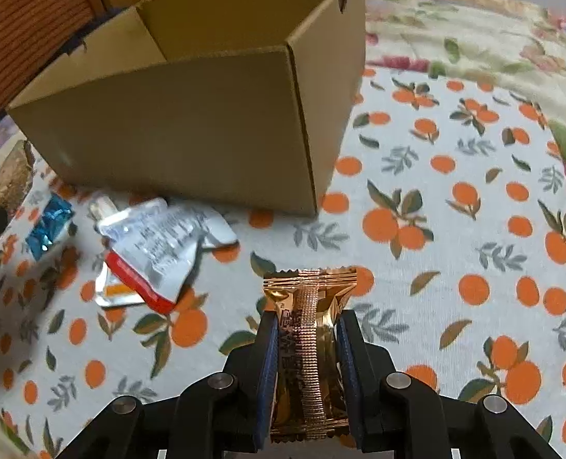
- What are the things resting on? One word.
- cloth
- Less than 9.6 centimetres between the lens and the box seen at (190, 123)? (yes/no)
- No
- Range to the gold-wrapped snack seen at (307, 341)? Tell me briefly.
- The camera is separated from the gold-wrapped snack seen at (307, 341) by 11 centimetres.
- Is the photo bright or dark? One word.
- bright
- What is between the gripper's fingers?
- a shiny brown wrapped packet
